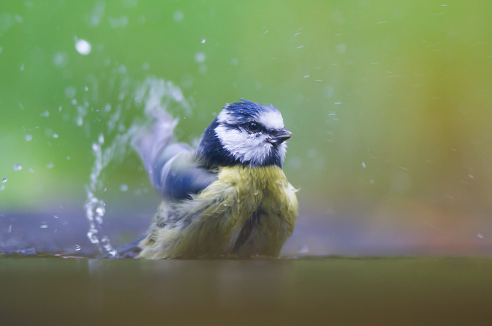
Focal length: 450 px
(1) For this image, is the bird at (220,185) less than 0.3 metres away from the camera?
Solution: yes
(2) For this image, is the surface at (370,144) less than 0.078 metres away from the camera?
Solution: no
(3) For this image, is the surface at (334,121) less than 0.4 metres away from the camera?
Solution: yes
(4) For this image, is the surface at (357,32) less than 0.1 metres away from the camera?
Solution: no
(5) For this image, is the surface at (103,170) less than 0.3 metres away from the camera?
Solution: yes
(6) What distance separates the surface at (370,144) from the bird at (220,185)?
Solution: roughly 0.067 metres
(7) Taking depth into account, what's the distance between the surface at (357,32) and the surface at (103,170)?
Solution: roughly 0.115 metres
